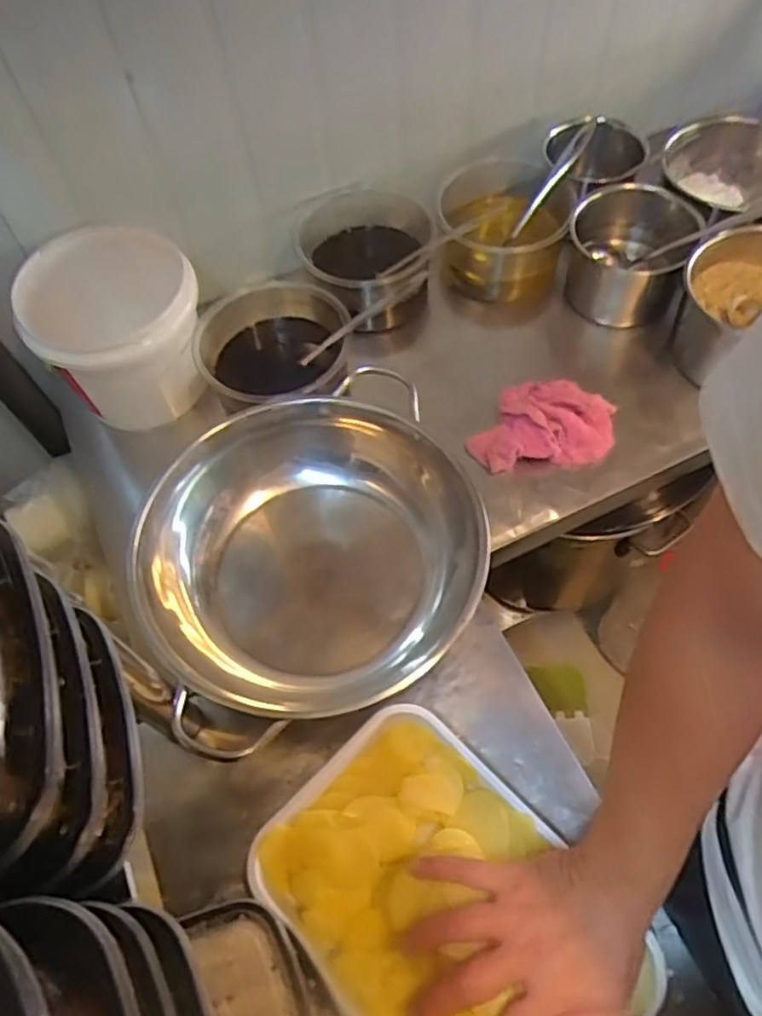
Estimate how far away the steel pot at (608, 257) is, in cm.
86.1
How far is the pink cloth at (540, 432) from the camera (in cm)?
77.4
